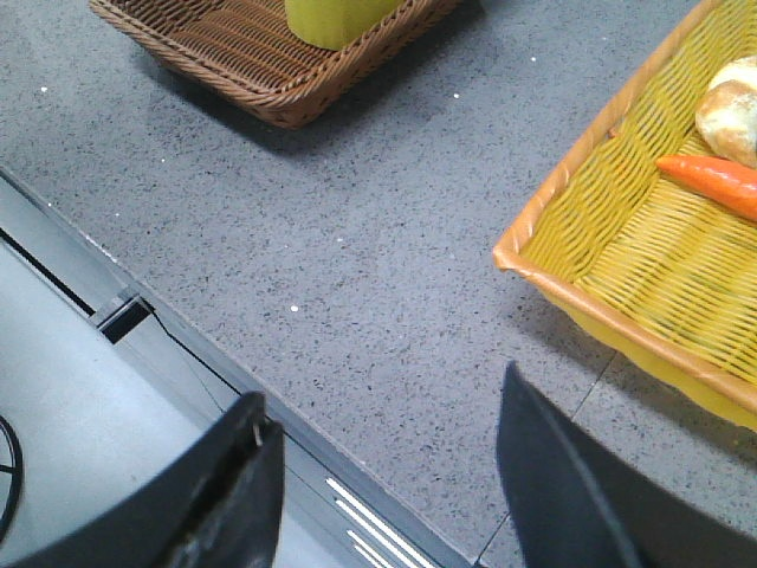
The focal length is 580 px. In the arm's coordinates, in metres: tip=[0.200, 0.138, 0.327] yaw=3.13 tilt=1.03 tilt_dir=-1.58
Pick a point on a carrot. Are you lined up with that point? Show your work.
Carrot: at (722, 180)
Where the gripper would land if lowered vertically: below the picture
Error right in the picture ≈ 0.221 m
Error up in the picture ≈ 0.237 m
Picture right, in the arm's axes = (cos(yaw), sin(yaw)) = (cos(3.13), sin(3.13)) = (-1.000, 0.012)
Picture up, in the arm's axes = (-sin(yaw), cos(yaw)) = (-0.012, -1.000)
Move = error right × picture right + error up × picture up = 0.221 × (-1.000, 0.012) + 0.237 × (-0.012, -1.000) = (-0.224, -0.234) m
New position = tip + move = (0.200, 0.138) + (-0.224, -0.234) = (-0.024, -0.096) m
Distance to move = √((-0.224)² + (-0.234)²) = 0.324 m
Lined up (within 0.02 m)? 0.324 ≥ 0.02, so no
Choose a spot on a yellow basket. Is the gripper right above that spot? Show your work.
Yellow basket: at (647, 263)
Where the gripper would land if lowered vertically: below the picture
Error right in the picture ≈ 0.165 m
Error up in the picture ≈ 0.186 m
Picture right, in the arm's axes = (cos(yaw), sin(yaw)) = (cos(3.13), sin(3.13)) = (-1.000, 0.012)
Picture up, in the arm's axes = (-sin(yaw), cos(yaw)) = (-0.012, -1.000)
Move = error right × picture right + error up × picture up = 0.165 × (-1.000, 0.012) + 0.186 × (-0.012, -1.000) = (-0.167, -0.184) m
New position = tip + move = (0.200, 0.138) + (-0.167, -0.184) = (0.033, -0.046) m
Distance to move = √((-0.167)² + (-0.184)²) = 0.248 m
Lined up (within 0.02 m)? 0.248 ≥ 0.02, so no
